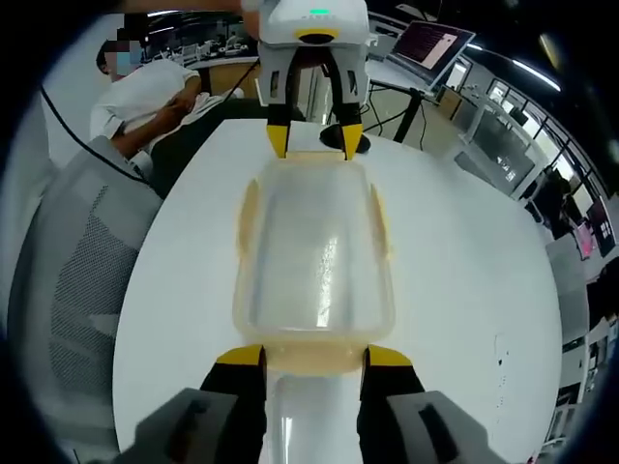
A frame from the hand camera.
Input: From this vantage point, how far off is the spot at column 314, row 348, in m?
Output: It's about 0.112 m away.
Input: Which one is closer up, the spot at column 191, row 95 or the spot at column 456, row 273?
Output: That's the spot at column 456, row 273.
Input: Compute the depth of the spot at column 212, row 275 in camera coordinates. Measure in m.
Output: 0.220 m, roughly.
Input: So how far away from us is the spot at column 446, row 122 in this picture, in m?
Output: 2.803 m.
